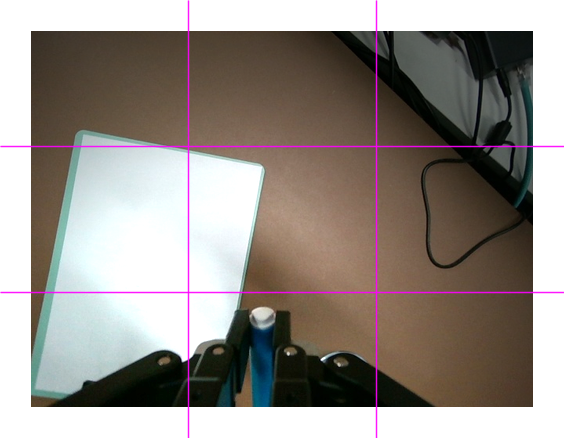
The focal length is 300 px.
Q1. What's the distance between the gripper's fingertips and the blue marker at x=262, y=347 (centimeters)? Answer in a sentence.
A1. The separation between the fingertips and the blue marker at x=262, y=347 measures 1.6 cm.

